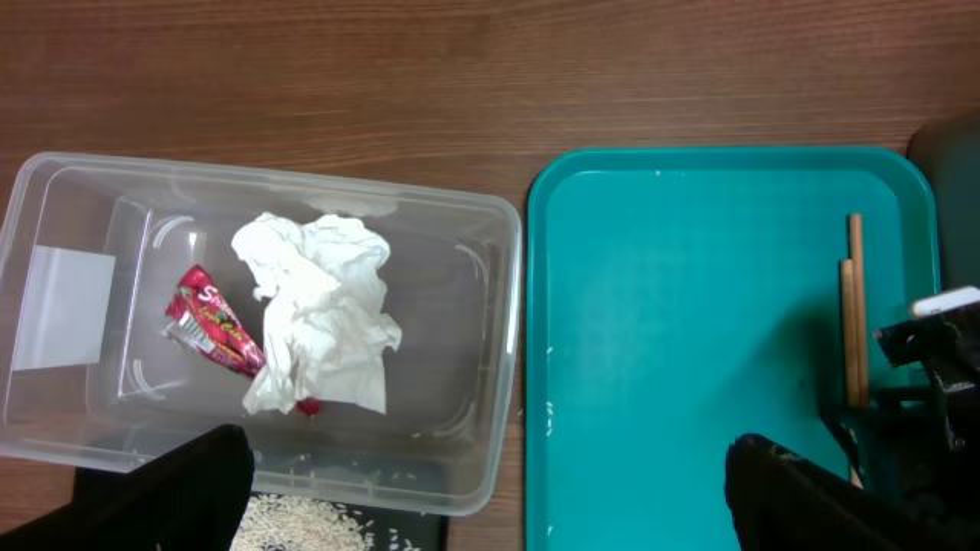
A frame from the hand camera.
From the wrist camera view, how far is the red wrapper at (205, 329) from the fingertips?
32.8 cm
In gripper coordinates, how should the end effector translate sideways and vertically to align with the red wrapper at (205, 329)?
20.4 cm left, then 11.7 cm down
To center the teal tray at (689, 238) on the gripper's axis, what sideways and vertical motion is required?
15.4 cm right, then 7.1 cm down
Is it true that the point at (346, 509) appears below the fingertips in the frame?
yes
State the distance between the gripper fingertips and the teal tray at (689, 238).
33.7 cm
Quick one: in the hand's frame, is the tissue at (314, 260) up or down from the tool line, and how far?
7.2 cm down
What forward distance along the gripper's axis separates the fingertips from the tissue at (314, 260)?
24.9 cm
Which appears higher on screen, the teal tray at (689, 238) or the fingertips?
the teal tray at (689, 238)
